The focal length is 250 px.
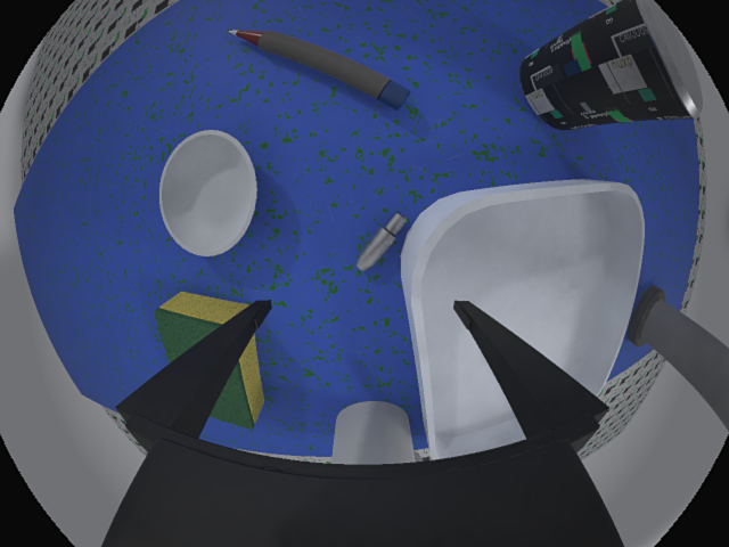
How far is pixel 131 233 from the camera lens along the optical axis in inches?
6.14

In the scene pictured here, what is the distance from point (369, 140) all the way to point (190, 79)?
15.5cm

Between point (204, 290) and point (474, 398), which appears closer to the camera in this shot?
point (204, 290)

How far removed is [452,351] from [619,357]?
31.0 cm

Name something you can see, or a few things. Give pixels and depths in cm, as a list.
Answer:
- tray (526, 285): 16.8 cm
- mug (373, 435): 17.3 cm
- sponge (195, 324): 14.0 cm
- marker (329, 65): 10.9 cm
- bowl (207, 193): 14.4 cm
- plug (379, 242): 14.8 cm

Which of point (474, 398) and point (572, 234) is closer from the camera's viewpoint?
point (572, 234)

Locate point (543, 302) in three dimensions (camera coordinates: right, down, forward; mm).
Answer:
(154, 25, 173)

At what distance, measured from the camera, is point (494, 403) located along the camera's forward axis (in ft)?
0.703

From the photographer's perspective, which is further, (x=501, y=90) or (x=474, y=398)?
(x=474, y=398)

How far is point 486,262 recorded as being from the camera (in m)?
0.162

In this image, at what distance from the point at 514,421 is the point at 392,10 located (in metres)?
0.415

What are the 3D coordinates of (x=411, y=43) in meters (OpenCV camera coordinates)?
(0.032, -0.154, 0.113)

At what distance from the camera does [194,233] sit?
0.147 metres

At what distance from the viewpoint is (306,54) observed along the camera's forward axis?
10.5 centimetres

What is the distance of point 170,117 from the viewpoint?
0.410 ft

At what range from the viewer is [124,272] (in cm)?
16.9

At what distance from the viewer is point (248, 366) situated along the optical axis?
173 mm

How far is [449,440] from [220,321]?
0.262m
